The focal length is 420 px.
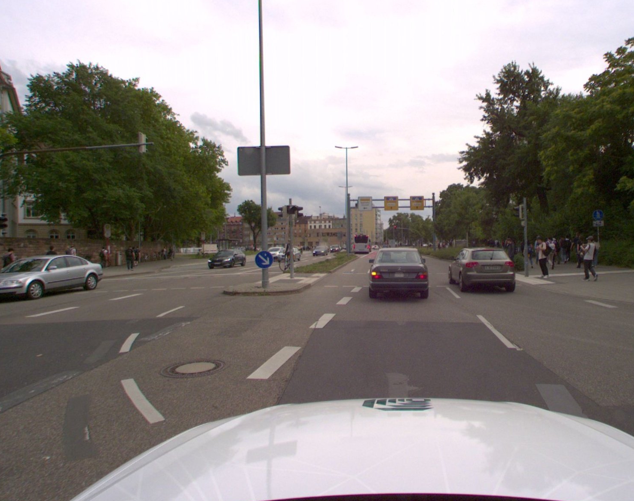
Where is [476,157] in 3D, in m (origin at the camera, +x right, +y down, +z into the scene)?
(15.62, -8.96, 38.29)

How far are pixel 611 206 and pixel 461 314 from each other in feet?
76.4

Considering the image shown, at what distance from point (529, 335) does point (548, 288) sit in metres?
7.78

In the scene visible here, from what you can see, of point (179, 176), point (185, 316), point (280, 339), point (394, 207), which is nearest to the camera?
point (280, 339)

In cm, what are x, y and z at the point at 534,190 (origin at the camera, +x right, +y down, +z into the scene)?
(1915, -518, 3375)

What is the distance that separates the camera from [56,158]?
32.7 m

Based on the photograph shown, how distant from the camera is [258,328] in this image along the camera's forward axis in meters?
7.69

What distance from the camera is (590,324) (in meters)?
7.11

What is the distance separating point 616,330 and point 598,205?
2467 centimetres

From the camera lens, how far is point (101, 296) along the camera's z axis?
1456 cm

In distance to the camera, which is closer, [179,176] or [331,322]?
[331,322]

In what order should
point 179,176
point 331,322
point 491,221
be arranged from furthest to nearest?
point 491,221, point 179,176, point 331,322

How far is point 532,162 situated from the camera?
32905mm

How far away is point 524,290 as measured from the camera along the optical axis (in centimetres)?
1276

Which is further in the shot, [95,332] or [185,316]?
[185,316]

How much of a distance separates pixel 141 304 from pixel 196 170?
39246 millimetres

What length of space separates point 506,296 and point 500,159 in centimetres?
2816

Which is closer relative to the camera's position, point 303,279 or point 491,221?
point 303,279

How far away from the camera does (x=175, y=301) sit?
1194 centimetres

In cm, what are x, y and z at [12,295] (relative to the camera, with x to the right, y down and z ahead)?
(-1022, 150, 1664)

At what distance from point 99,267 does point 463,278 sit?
1447 centimetres

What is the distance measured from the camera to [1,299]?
1567 centimetres

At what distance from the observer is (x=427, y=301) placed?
420 inches
